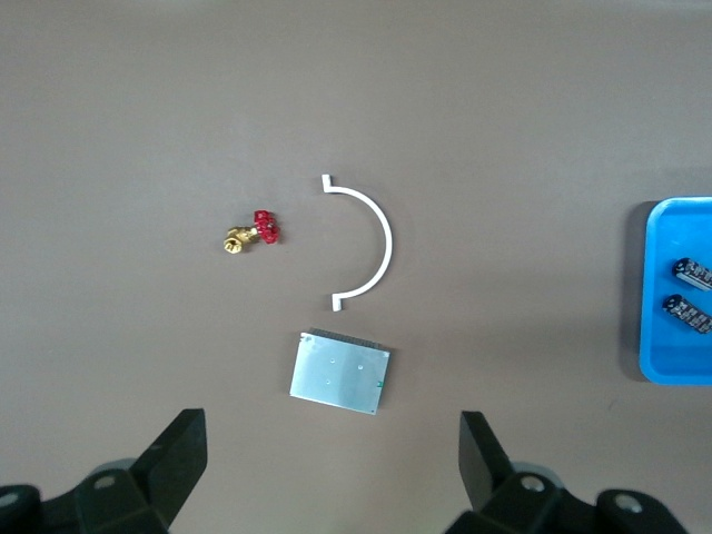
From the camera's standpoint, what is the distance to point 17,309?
687mm

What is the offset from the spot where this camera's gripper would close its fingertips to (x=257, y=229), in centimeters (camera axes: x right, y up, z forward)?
(-13.2, 12.1, 43.9)

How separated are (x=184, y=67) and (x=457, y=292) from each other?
52.2 centimetres

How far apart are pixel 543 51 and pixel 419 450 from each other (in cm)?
61.2

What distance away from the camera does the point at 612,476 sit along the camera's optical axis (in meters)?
0.655

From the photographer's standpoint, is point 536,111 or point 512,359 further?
point 512,359

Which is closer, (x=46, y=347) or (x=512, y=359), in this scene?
(x=512, y=359)

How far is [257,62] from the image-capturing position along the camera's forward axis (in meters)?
0.623

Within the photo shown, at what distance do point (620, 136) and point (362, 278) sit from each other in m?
0.417

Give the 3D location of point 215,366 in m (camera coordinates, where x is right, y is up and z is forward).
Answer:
(-0.227, -0.149, 0.677)

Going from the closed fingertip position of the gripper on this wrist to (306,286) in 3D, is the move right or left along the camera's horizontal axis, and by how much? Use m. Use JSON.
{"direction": "left", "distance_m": 0.070}

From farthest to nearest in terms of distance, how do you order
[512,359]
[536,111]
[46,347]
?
[46,347]
[512,359]
[536,111]

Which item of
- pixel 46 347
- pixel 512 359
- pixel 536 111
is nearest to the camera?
pixel 536 111

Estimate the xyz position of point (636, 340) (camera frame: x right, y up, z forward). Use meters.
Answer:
(0.409, -0.102, 0.631)

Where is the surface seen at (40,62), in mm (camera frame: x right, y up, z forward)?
(-478, 313, 642)

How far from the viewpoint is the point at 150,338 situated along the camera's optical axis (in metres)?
0.679

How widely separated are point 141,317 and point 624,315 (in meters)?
0.734

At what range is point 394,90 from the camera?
2.018ft

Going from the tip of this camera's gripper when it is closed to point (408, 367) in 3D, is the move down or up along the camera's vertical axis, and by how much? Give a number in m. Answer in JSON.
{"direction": "down", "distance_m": 0.084}

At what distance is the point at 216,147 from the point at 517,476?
2.080ft

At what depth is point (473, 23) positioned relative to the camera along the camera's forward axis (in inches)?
23.57

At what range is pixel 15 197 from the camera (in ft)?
2.188

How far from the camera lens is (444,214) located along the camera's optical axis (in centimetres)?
62.9

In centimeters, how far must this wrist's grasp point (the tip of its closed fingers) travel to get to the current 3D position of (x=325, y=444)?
55.8

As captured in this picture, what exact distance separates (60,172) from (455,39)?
62.3 centimetres

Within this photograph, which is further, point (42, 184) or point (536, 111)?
point (42, 184)

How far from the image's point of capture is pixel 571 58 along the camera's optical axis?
0.595 metres
